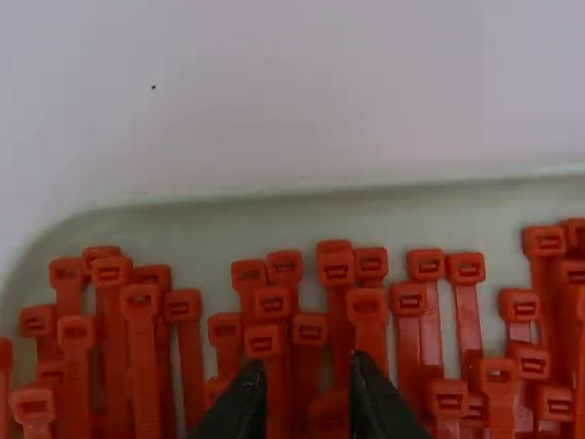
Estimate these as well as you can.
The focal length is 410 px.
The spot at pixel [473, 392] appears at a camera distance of 99 millimeters.
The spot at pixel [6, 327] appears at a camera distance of 112 millimeters.
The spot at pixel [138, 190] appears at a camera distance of 127 millimeters.
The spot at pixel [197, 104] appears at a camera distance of 129 millimeters.
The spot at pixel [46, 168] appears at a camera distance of 132 millimeters.
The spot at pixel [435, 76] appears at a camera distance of 121 millimeters.
